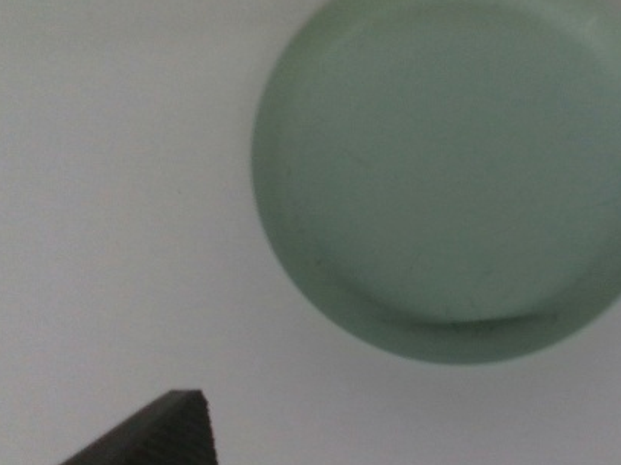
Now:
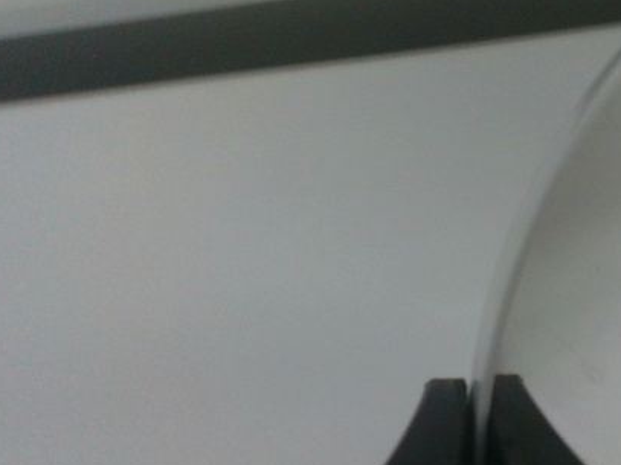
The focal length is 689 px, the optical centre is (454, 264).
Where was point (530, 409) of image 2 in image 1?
on the gripper
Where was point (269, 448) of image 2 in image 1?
out of view
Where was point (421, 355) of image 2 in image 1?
out of view
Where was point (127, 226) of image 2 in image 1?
out of view
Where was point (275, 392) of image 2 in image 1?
out of view
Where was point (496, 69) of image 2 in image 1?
out of view
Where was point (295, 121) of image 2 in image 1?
out of view
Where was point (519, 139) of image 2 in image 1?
out of view
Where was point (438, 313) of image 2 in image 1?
out of view
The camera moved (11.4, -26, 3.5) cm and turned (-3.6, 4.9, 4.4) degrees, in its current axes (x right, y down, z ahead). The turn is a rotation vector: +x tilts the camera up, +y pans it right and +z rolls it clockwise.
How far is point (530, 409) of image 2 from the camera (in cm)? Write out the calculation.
Same point in image 1: it moves with the camera, so can't triangulate
Estimated depth ≈ 10.0 cm
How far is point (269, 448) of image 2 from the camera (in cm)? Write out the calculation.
Same point in image 1: out of view, so can't triangulate
Estimated depth ≈ 29.0 cm
